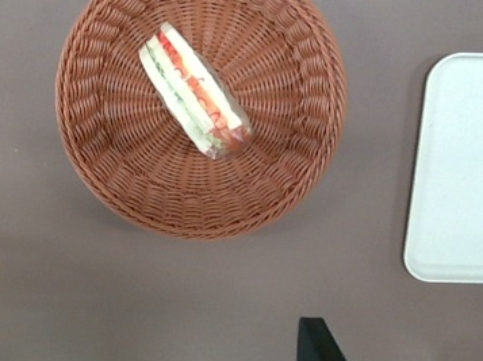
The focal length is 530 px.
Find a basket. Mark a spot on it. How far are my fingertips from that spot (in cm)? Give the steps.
Where the fingertips would meet: at (147, 325), depth ≈ 16.3 cm
Basket: at (241, 14), depth ≈ 54.5 cm
Ahead = object depth - fingertip depth = 54.5 - 16.3 = 38.2 cm
Right of the fingertips ≈ 6.9 cm
Down from the fingertips ≈ -20.1 cm
Straight-line distance = sqrt(ahead^2 + right^2 + down^2) = sqrt(38.2^2 + 6.9^2 + (-20.1)^2) = 43.7 cm
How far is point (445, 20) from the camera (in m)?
0.552
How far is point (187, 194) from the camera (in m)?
0.593
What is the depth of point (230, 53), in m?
0.547
